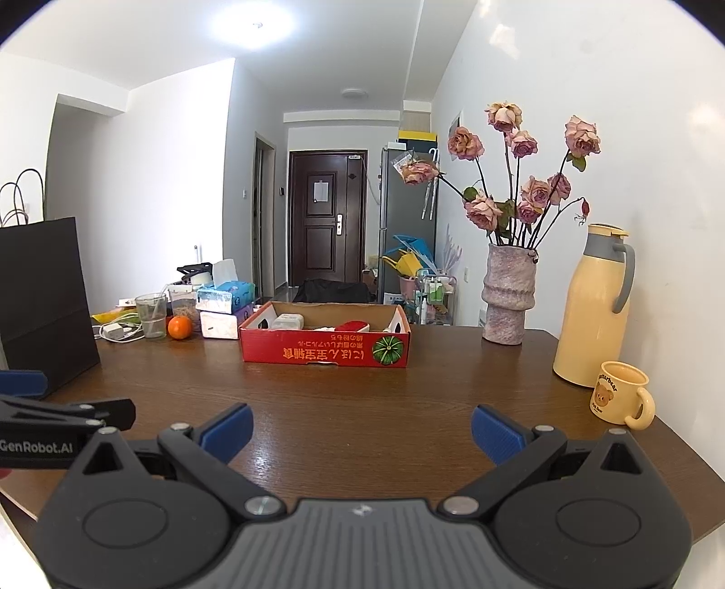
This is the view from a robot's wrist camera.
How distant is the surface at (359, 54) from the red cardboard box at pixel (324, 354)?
Looks like 3.25m.
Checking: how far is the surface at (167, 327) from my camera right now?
0.79m from the camera.
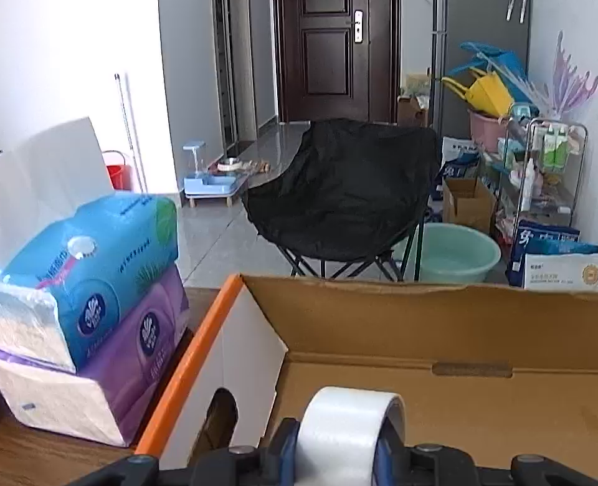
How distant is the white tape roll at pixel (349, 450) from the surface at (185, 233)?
Looks like 2.38m.
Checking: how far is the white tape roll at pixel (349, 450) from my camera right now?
0.11m from the camera.
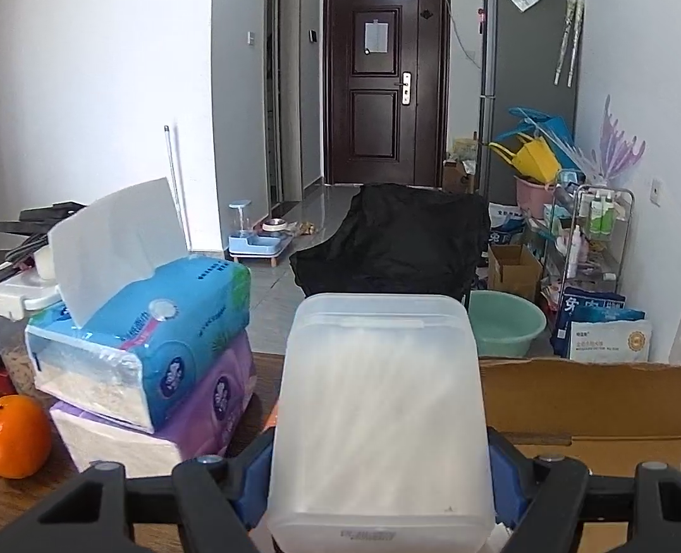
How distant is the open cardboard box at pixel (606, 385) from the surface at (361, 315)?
Looks like 0.23m.
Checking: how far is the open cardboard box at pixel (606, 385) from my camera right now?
0.28m from the camera.
